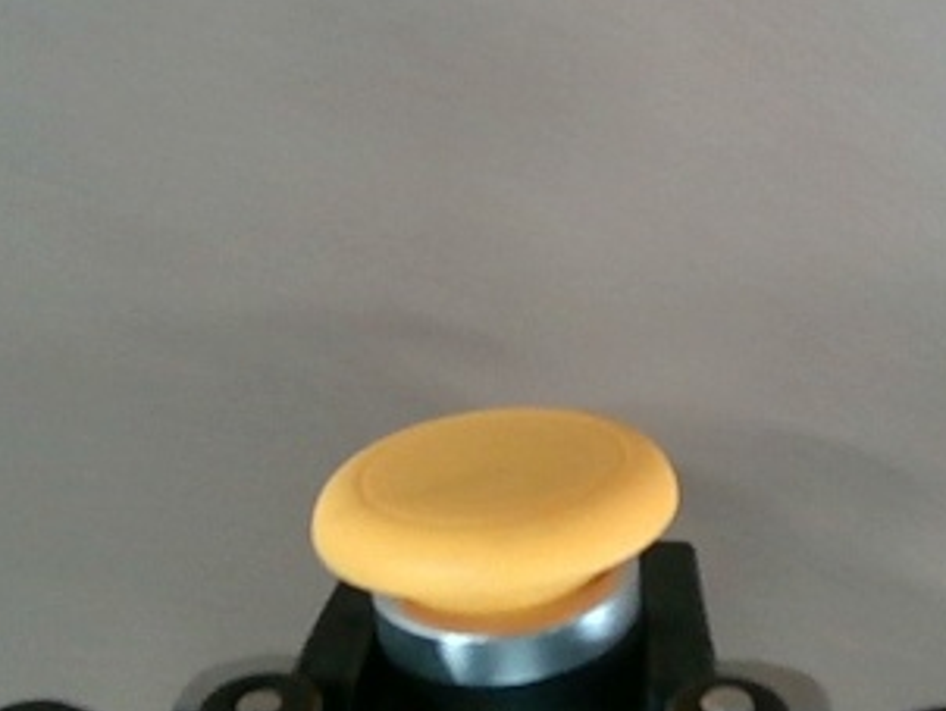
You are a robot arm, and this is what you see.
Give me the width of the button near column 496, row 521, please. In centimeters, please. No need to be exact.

4

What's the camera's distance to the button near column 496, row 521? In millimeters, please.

118

